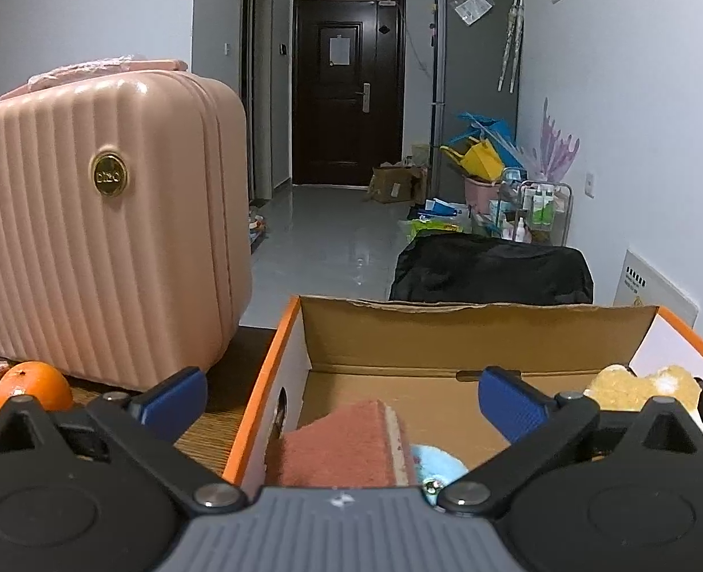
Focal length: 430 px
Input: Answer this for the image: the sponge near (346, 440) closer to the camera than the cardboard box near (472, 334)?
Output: Yes.
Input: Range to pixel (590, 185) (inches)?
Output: 56.9 inches, roughly.
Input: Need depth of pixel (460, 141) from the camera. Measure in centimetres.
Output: It's 234.0 centimetres away.
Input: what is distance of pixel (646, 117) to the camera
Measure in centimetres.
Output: Its depth is about 99.6 centimetres.
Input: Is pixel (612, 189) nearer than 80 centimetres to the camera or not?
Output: No.
